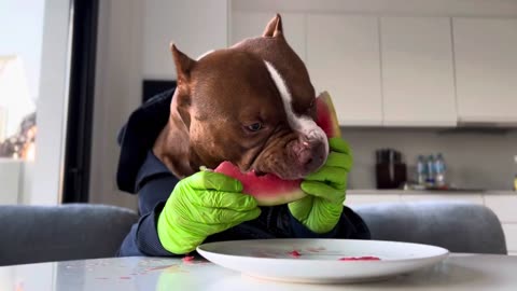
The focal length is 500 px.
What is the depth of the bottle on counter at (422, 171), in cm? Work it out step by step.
Edge pixels: (421, 154), (422, 184)
Real size ≈ 23.2 cm
Size in pixels = √((422 − 421)² + (184 − 154)²) = 30 px
Depth = focal length × real size ÷ size in pixels = 500 × 23.2 ÷ 30 = 386.7 cm
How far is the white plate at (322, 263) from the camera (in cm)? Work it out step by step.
Edge pixels: (198, 253), (448, 253)
Real size ≈ 29.9 cm
Size in pixels = 448 − 198 = 250 px
Depth = focal length × real size ÷ size in pixels = 500 × 29.9 ÷ 250 = 59.8 cm
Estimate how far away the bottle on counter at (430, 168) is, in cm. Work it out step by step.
Edge pixels: (430, 154), (431, 185)
Real size ≈ 23.9 cm
Size in pixels = √((431 − 430)² + (185 − 154)²) = 31 px
Depth = focal length × real size ÷ size in pixels = 500 × 23.9 ÷ 31 = 385.5 cm
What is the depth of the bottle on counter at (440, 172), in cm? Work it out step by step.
Edge pixels: (439, 153), (441, 188)
Real size ≈ 26.8 cm
Size in pixels = √((441 − 439)² + (188 − 153)²) = 35 px
Depth = focal length × real size ÷ size in pixels = 500 × 26.8 ÷ 35 = 382.9 cm
